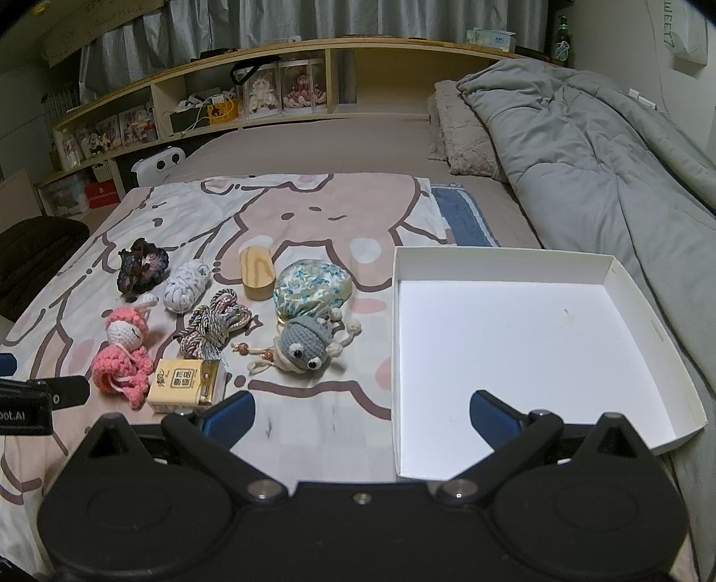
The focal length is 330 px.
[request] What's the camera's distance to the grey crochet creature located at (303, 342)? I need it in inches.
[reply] It's about 11.7 in away.
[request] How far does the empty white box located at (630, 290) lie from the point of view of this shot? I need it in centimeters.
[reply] Roughly 32.8 cm from the viewpoint.
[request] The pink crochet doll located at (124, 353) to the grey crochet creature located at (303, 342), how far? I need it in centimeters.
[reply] Roughly 19.9 cm in a straight line.
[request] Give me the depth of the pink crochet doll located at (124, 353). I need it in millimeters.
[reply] Depth: 281 mm.
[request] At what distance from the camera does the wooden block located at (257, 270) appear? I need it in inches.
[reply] Its depth is about 16.3 in.
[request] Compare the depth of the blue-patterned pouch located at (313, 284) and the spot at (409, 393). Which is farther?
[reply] the blue-patterned pouch located at (313, 284)
